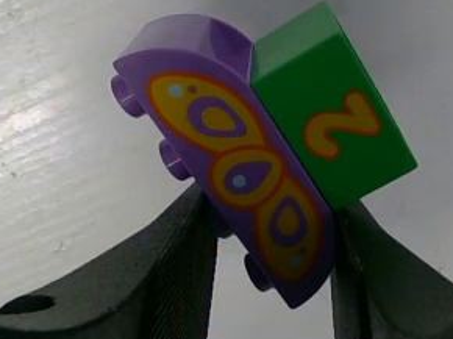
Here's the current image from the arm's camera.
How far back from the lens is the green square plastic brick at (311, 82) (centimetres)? Its depth is about 11.0 centimetres.
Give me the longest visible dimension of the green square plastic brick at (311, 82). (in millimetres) I'd say 37 millimetres.
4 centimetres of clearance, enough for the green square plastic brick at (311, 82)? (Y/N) Y
